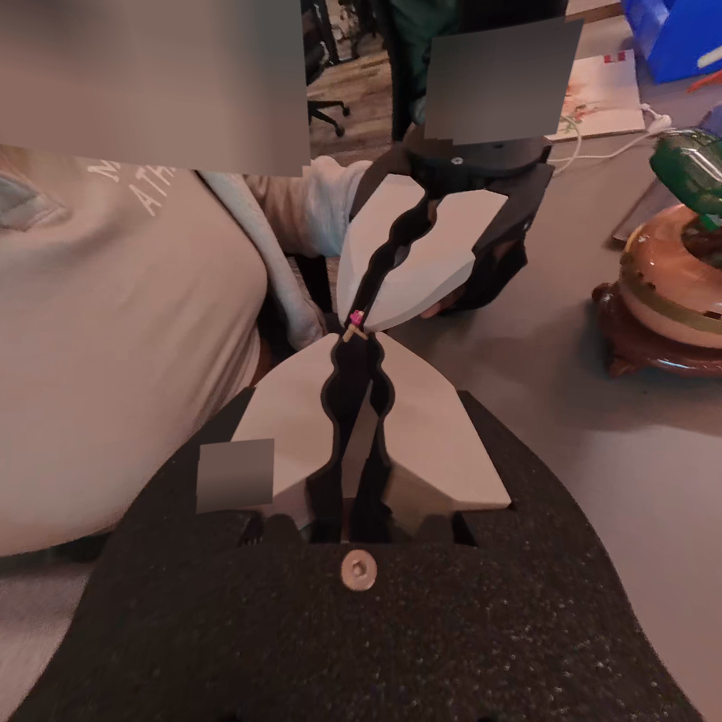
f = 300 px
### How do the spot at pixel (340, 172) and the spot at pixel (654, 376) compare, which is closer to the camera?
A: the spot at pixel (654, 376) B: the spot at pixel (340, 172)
A: the spot at pixel (654, 376)

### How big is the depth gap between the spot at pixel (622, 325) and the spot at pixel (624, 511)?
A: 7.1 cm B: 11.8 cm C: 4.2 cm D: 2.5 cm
D: 2.5 cm

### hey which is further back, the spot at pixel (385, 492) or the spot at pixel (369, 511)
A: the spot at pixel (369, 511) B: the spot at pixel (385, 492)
A: the spot at pixel (369, 511)

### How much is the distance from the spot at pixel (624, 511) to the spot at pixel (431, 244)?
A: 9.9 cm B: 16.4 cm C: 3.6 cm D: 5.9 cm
B: 16.4 cm

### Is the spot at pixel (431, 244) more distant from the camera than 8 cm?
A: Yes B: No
A: Yes

